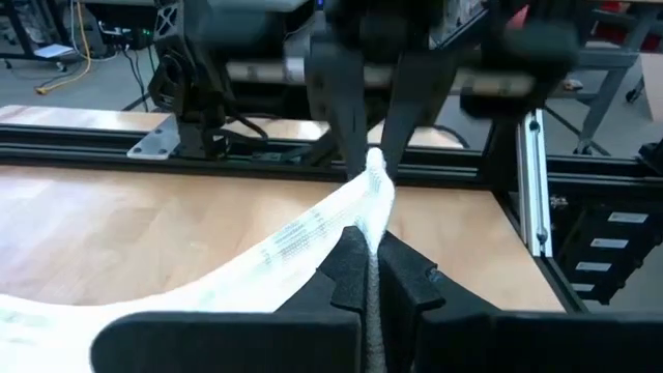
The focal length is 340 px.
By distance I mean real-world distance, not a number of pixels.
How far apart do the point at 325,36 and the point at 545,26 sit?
11.0cm

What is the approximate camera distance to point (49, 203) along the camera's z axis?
34.6 cm

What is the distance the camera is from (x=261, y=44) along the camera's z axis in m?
0.186

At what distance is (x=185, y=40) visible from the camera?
0.305 meters

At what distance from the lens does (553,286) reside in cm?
28.2

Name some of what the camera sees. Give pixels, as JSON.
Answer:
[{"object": "towel", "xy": [370, 192]}]

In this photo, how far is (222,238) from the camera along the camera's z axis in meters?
0.314

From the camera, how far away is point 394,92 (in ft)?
0.548

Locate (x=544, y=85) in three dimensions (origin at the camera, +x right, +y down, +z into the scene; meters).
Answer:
(0.113, -0.056, 0.180)

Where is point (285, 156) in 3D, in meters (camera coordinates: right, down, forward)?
(-0.058, -0.039, 0.400)

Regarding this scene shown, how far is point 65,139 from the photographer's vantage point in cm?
43.5

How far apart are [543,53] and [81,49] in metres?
4.767

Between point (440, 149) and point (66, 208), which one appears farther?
point (440, 149)

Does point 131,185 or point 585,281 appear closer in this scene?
point 131,185

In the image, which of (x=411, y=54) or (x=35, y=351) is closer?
(x=411, y=54)

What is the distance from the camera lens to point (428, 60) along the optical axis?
0.526 feet

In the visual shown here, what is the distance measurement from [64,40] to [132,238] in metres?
4.593

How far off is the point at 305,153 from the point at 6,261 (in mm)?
290
